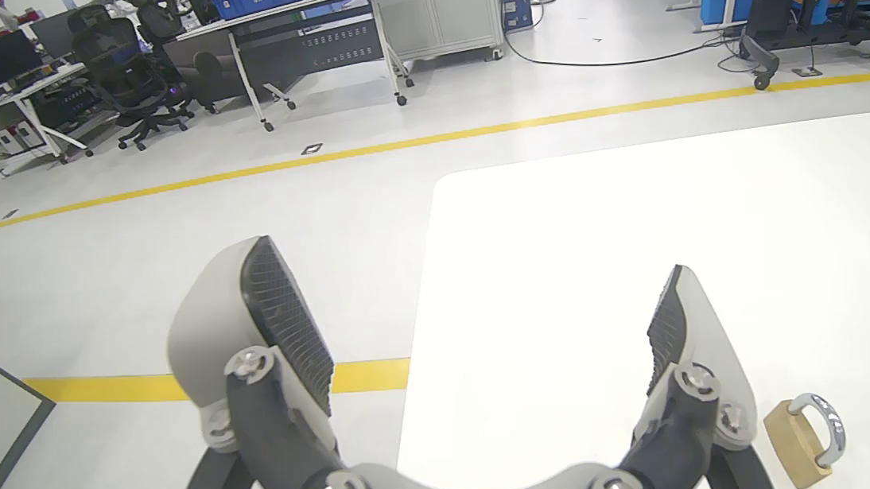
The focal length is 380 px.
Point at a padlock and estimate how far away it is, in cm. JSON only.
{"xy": [802, 454], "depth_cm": 21.4}
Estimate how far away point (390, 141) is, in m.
2.209
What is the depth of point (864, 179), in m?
0.388
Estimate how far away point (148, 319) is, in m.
1.498
